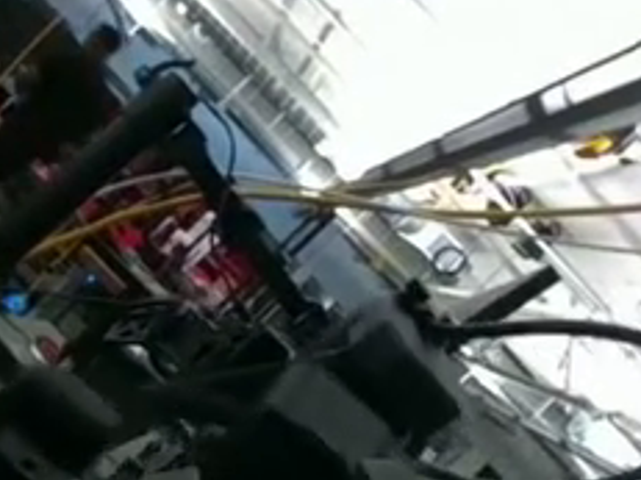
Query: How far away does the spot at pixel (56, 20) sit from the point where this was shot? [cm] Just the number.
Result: 519.8
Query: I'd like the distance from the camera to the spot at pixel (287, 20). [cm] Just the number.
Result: 523.1
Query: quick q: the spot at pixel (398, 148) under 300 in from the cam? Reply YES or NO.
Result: YES
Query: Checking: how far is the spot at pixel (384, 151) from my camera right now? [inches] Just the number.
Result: 204.8
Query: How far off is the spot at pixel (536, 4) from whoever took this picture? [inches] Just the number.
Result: 156.4
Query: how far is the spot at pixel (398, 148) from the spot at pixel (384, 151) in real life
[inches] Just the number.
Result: 3.7
